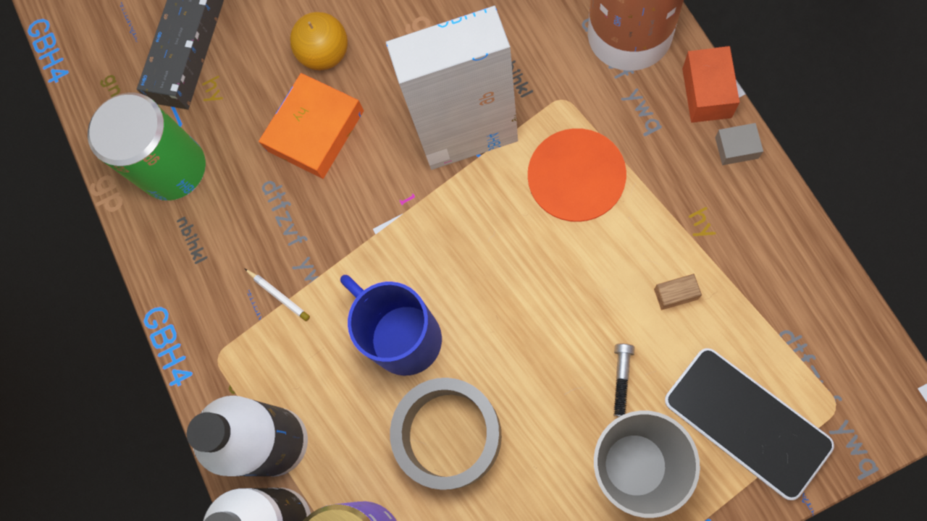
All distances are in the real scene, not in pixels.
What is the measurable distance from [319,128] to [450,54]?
0.231 meters

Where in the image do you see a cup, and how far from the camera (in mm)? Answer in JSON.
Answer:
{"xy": [647, 464], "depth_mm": 765}

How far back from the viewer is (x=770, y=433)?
0.757m

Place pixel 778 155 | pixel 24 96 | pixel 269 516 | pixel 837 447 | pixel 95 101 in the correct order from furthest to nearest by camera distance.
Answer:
1. pixel 24 96
2. pixel 95 101
3. pixel 778 155
4. pixel 837 447
5. pixel 269 516

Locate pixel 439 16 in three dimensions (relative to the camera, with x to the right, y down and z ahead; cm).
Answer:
(-2.5, -26.3, 90.8)

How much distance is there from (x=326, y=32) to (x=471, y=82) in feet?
0.737

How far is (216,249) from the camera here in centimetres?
86.5

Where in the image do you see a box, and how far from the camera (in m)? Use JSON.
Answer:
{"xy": [311, 125], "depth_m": 0.860}

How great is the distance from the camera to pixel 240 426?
0.669 metres

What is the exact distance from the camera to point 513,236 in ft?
2.741

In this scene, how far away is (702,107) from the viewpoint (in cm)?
81.6

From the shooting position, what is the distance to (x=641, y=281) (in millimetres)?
812

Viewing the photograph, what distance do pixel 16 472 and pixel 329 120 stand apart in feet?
4.179

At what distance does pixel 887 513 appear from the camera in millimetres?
1527

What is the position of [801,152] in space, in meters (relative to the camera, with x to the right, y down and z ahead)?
(0.687, -0.220, 1.712)

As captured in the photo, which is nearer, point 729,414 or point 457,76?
point 457,76

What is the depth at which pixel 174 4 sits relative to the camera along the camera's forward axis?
0.903 m

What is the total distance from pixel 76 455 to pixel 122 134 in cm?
114.4

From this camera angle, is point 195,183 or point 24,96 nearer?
point 195,183
